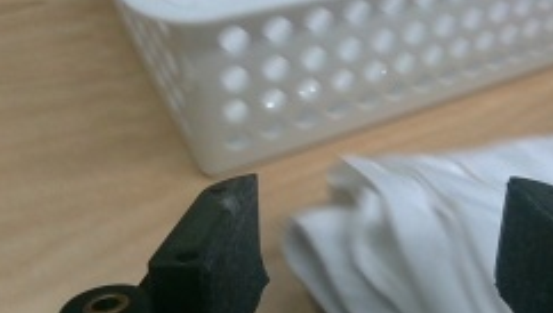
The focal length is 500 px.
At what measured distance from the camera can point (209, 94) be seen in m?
0.172

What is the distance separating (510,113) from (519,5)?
0.179 feet

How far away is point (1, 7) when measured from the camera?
28.1cm

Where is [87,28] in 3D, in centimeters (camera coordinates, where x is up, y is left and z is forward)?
(6.4, 9.5, 27.2)

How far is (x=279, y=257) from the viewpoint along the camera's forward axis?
0.614 feet

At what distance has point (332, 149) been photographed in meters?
0.223

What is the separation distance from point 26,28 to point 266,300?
192 millimetres

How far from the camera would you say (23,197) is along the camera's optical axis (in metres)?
0.203

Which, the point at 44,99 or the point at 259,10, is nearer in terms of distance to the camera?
the point at 259,10

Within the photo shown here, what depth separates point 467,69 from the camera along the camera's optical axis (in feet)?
0.762

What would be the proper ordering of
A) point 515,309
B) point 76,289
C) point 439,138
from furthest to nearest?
1. point 439,138
2. point 76,289
3. point 515,309

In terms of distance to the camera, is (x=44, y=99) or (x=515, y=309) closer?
(x=515, y=309)

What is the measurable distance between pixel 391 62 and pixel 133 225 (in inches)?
4.74

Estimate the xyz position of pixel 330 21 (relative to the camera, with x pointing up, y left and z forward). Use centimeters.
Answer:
(4.5, -1.9, 17.1)

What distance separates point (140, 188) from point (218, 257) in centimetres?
13.7

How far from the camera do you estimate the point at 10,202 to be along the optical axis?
0.201m

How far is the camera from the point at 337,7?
16.8cm

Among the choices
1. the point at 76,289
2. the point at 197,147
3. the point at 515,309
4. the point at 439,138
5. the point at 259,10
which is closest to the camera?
the point at 515,309

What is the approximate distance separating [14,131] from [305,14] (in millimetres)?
138

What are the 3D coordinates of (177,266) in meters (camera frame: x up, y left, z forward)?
(-0.016, 0.014, 0.072)

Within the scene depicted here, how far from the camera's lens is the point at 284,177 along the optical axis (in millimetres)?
212

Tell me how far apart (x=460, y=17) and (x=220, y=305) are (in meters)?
0.168

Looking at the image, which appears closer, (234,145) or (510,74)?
(234,145)
